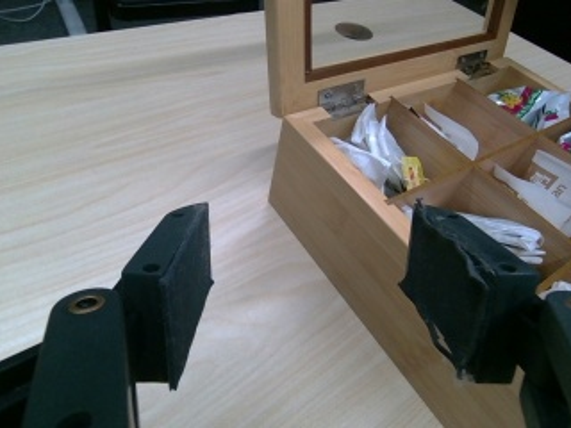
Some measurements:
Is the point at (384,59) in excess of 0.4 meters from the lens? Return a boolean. False
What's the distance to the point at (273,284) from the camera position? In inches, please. Looks like 9.3 inches.
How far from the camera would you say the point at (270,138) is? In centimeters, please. It's about 32.7 centimeters away.
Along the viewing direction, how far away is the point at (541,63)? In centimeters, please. 51.1 centimeters from the camera.
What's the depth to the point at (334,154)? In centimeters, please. It's 20.9 centimeters away.
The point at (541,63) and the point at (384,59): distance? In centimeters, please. Somewhere around 38.5 centimeters.
